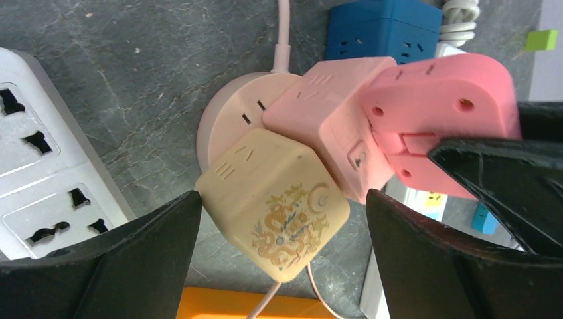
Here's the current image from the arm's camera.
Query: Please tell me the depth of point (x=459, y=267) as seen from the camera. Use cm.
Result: Around 7.0 cm
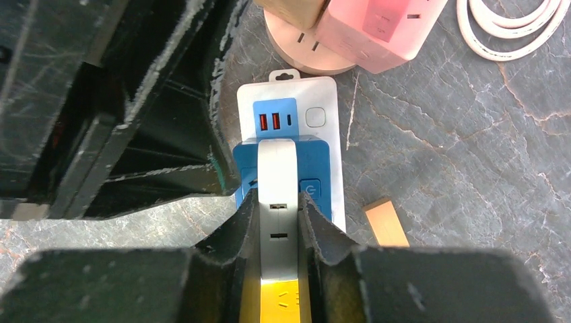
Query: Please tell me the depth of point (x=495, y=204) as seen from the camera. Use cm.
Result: Around 27.6 cm
